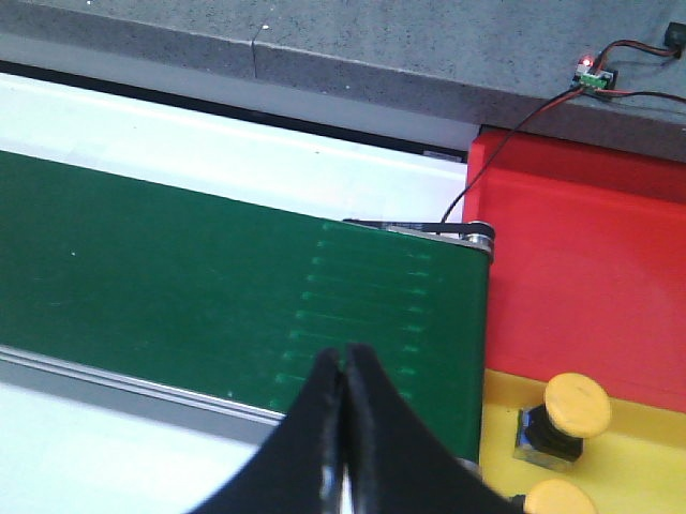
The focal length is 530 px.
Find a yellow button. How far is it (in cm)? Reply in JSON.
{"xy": [577, 404], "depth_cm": 30.7}
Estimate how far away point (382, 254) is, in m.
0.37
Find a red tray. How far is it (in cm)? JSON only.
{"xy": [586, 291], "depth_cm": 44.5}
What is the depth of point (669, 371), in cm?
40.2
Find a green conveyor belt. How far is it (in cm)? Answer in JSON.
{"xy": [173, 286], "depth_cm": 34.8}
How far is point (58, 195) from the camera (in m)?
0.39
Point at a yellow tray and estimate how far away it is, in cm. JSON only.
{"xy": [629, 468], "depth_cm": 35.9}
